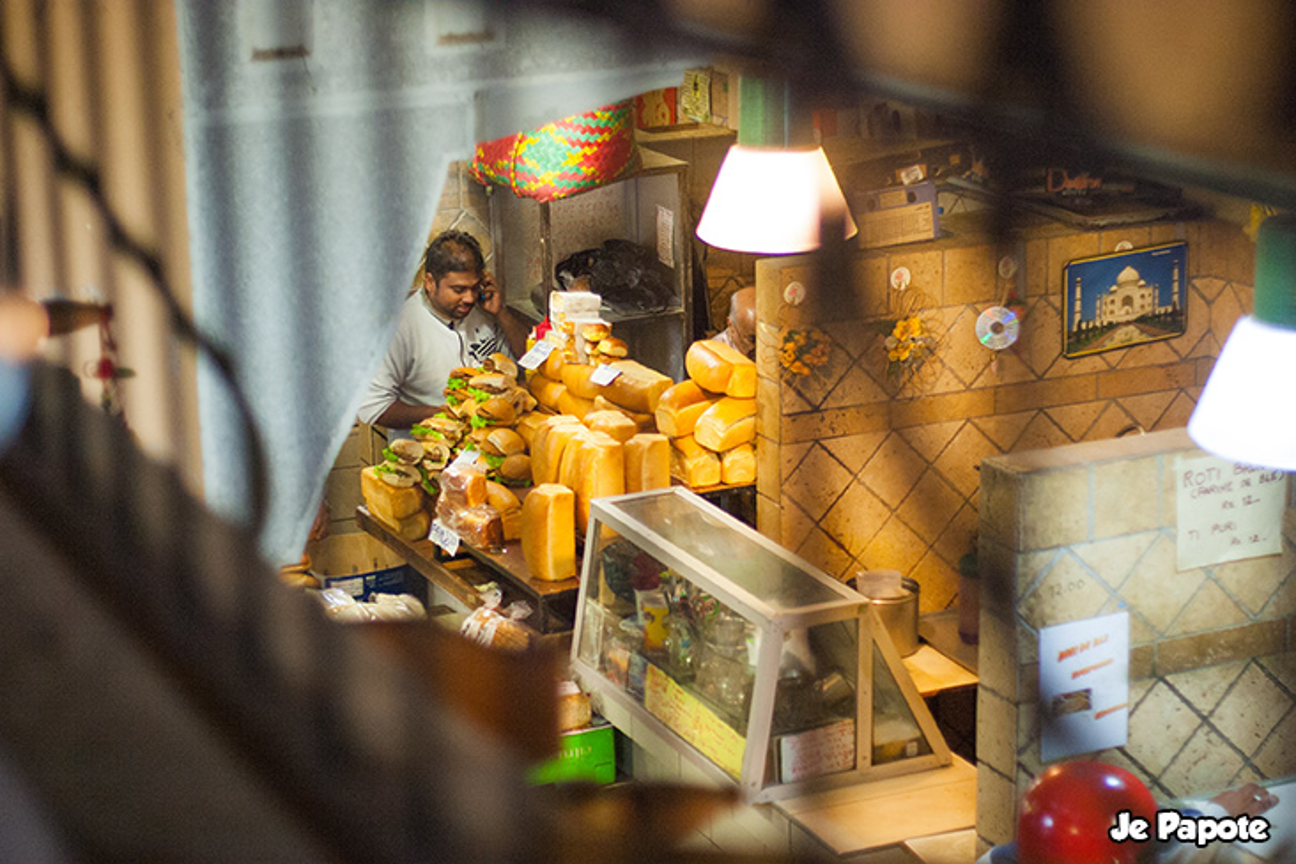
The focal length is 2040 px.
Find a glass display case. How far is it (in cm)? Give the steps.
Position in the image: (739, 650)
Edge pixels: (586, 551), (948, 763)
Apparent size = √((948 - 586)² + (763 - 551)²) = 420 px
Real size ≈ 93.8 cm
Depth = focal length × real size / apparent size = 2040 × 93.8 / 420 = 455.6 cm
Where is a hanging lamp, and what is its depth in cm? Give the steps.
Position in the image: (771, 183)
Edge pixels: (762, 78), (778, 254)
Apparent size = √((778 - 762)² + (254 - 78)²) = 177 px
Real size ≈ 33.2 cm
Depth = focal length × real size / apparent size = 2040 × 33.2 / 177 = 382.6 cm
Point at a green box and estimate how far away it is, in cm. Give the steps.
Position in the image: (581, 756)
Edge pixels: (532, 781), (615, 740)
Apparent size = √((615 - 532)² + (781 - 740)²) = 93 px
Real size ≈ 20.9 cm
Depth = focal length × real size / apparent size = 2040 × 20.9 / 93 = 458.5 cm
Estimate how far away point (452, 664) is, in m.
2.154
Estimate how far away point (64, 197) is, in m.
2.313
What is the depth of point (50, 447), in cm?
234.1
